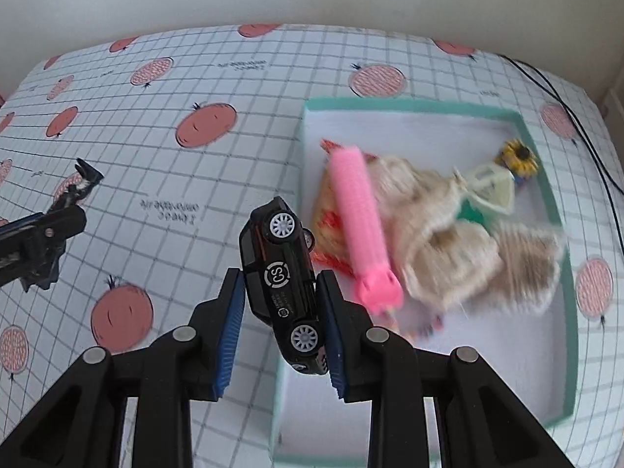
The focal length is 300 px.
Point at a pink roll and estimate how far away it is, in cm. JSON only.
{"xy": [362, 232], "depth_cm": 17.5}
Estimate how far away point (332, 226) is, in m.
0.196
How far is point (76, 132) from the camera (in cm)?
37.2
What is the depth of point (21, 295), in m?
0.255
